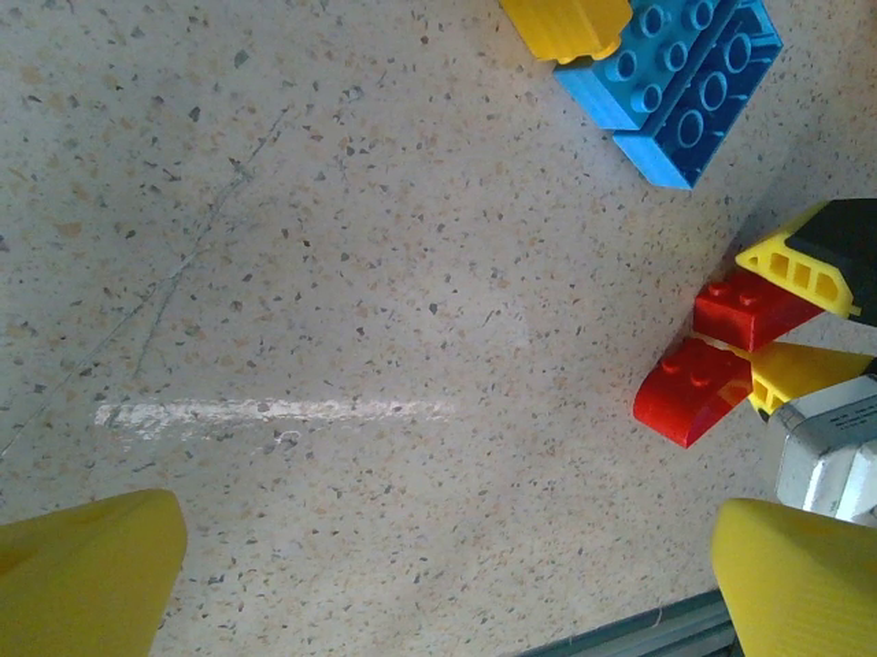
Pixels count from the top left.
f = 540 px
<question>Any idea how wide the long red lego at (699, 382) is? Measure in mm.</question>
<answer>Around 51 millimetres across.</answer>
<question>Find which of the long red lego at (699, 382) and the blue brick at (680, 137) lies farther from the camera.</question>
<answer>My answer is the long red lego.</answer>
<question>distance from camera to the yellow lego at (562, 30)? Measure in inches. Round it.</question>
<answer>6 inches.</answer>
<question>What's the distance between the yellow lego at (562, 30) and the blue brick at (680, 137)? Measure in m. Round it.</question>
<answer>roughly 0.07 metres</answer>
